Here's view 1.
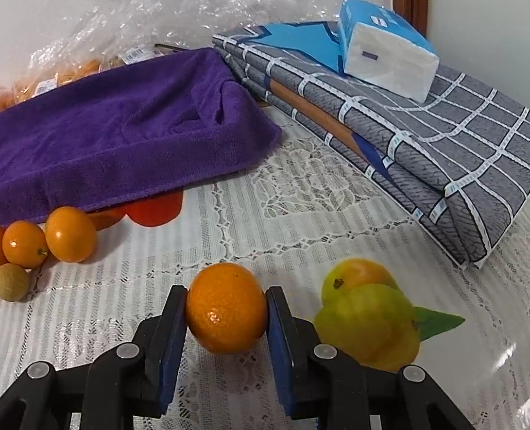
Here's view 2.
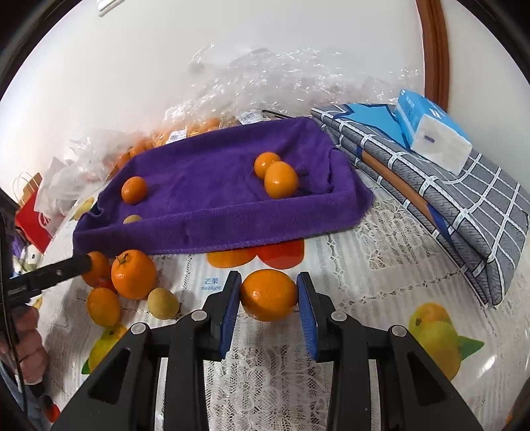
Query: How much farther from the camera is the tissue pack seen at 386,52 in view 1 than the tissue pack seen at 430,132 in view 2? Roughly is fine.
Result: 6cm
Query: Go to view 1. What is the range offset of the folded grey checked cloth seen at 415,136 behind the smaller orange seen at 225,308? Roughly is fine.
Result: 6cm
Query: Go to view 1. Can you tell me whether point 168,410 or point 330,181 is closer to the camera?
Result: point 168,410
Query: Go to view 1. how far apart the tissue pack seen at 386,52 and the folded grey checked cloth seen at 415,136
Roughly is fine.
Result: 12cm
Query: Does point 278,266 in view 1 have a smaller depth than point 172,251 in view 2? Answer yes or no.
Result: yes
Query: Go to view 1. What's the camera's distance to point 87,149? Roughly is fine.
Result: 23cm
